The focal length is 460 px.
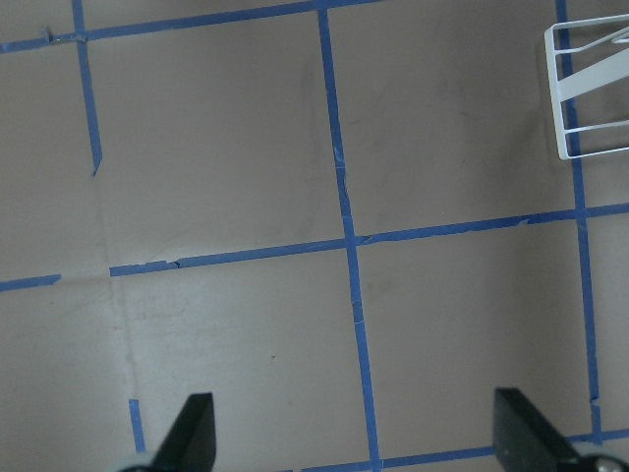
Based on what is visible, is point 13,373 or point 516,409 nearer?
point 516,409

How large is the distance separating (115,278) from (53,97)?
0.633ft

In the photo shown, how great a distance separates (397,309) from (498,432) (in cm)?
33.4

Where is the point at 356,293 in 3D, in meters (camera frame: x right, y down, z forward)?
(0.041, 0.059, 0.473)

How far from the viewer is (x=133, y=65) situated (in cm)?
45.8

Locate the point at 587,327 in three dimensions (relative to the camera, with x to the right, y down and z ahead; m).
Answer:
(0.282, 0.096, 0.475)

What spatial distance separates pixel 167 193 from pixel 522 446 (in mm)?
414

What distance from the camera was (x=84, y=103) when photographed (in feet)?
1.510

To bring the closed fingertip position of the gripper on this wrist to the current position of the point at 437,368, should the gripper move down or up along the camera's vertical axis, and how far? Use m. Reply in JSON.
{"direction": "down", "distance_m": 0.080}

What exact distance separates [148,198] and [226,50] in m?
0.168

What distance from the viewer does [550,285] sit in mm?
472

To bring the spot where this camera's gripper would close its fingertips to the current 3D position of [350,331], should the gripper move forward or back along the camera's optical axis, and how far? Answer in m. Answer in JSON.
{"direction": "forward", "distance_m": 0.315}

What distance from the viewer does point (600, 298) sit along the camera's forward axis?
1.550ft

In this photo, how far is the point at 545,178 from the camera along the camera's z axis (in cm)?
46.4

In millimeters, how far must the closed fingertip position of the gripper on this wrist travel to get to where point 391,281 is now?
319

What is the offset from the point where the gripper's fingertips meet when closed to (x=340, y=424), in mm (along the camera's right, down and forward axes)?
(14, 141, 322)

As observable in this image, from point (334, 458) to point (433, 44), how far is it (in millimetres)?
439

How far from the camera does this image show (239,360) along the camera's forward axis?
18.81 inches

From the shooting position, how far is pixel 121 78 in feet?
1.505

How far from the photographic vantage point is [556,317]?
18.66 inches

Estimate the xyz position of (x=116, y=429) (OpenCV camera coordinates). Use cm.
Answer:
(-21.2, 20.4, 48.3)

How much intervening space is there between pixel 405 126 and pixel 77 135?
13.08 inches

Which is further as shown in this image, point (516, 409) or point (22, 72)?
point (22, 72)

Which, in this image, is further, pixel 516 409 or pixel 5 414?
pixel 5 414

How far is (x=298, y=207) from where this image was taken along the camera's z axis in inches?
18.39
